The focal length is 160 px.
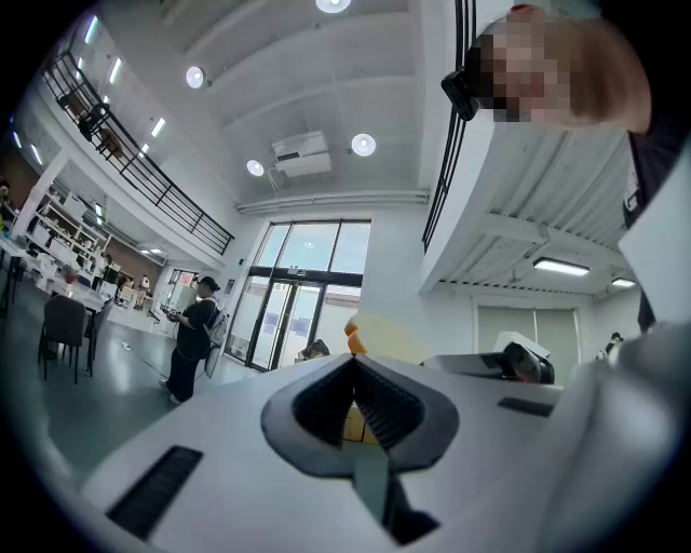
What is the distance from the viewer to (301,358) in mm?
2687

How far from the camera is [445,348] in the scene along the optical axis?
8.516ft

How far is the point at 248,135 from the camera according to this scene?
3.42m

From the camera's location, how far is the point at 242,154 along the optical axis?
12.964 ft

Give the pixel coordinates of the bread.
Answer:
(394, 337)

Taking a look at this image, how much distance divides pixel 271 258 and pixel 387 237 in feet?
10.96

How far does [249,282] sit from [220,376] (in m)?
2.69

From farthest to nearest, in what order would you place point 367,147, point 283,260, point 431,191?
1. point 283,260
2. point 431,191
3. point 367,147

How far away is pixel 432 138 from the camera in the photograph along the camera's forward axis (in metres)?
2.43

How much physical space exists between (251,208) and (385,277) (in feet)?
16.16

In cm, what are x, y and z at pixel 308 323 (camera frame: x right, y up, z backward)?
(-89.6, -108.1, -358.1)

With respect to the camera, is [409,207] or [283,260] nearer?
[409,207]

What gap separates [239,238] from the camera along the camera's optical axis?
484.3cm

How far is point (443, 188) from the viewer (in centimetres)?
200.6

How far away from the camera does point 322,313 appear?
11.893ft

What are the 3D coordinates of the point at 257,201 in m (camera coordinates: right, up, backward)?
(-3.147, 2.601, -5.019)

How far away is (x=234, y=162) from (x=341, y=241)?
15.018 ft

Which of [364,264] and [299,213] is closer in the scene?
[364,264]
